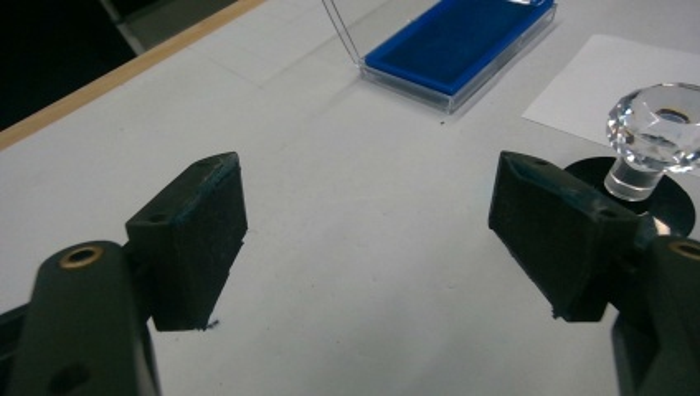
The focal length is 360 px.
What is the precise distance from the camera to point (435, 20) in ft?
0.960

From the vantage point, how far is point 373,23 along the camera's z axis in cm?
34.3

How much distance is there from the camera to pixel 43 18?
1.233 meters

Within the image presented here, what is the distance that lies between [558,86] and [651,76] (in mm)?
53

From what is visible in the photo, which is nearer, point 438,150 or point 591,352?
point 591,352

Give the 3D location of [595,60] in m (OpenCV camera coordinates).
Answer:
(0.170, -0.096, 0.247)

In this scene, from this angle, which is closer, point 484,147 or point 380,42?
point 484,147

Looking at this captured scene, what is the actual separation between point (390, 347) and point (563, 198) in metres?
0.106

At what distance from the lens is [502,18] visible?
10.86 inches

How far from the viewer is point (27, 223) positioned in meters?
0.259

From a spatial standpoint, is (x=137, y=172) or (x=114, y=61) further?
(x=114, y=61)

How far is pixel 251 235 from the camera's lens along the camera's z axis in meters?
0.212

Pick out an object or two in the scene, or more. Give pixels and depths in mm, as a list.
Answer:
- case [459, 43]: 267 mm

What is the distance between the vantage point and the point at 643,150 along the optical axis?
122mm

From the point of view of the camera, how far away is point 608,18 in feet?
0.895

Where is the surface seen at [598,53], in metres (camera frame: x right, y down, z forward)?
(0.175, -0.102, 0.250)

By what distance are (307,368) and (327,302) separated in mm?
31

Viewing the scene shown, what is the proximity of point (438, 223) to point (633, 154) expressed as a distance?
90 mm
